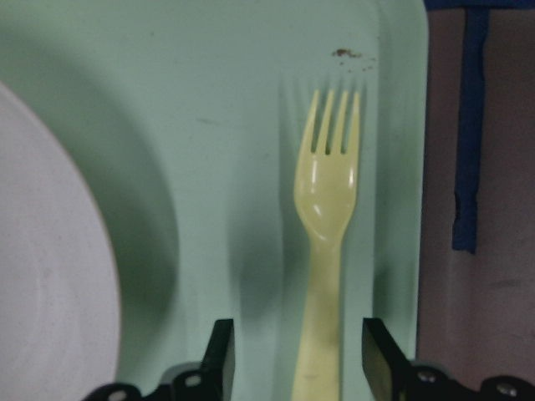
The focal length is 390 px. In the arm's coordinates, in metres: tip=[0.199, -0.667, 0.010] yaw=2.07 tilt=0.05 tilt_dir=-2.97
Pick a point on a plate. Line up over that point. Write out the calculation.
Plate: pixel (58, 280)
Going straight down, the gripper lands at: (295, 330)
Gap right in the picture ≈ -0.098 m
Gap up in the picture ≈ 0.026 m
Picture right, in the arm's axes = (cos(yaw), sin(yaw)) = (cos(2.07), sin(2.07)) = (-0.479, 0.878)
Picture up, in the arm's axes = (-sin(yaw), cos(yaw)) = (-0.878, -0.479)
Move = gap right × picture right + gap up × picture up = -0.098 × (-0.479, 0.878) + 0.026 × (-0.878, -0.479) = (0.024, -0.098) m
Target = tip + move = (0.199, -0.667) + (0.024, -0.098) = (0.223, -0.765) m
Distance to move = √(0.024² + (-0.098)²) = 0.101 m
Lined up already (within 0.02 m)? 0.101 ≥ 0.02, so no
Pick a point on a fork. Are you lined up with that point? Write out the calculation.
Fork: pixel (326, 171)
Going straight down, the gripper lands at: (295, 330)
Gap right in the picture ≈ 0.014 m
Gap up in the picture ≈ 0.069 m
Picture right, in the arm's axes = (cos(yaw), sin(yaw)) = (cos(2.07), sin(2.07)) = (-0.479, 0.878)
Picture up, in the arm's axes = (-sin(yaw), cos(yaw)) = (-0.878, -0.479)
Move = gap right × picture right + gap up × picture up = 0.014 × (-0.479, 0.878) + 0.069 × (-0.878, -0.479) = (-0.067, -0.021) m
Target = tip + move = (0.199, -0.667) + (-0.067, -0.021) = (0.132, -0.688) m
Distance to move = √((-0.067)² + (-0.021)²) = 0.070 m
Lined up (within 0.02 m)? 0.070 ≥ 0.02, so no
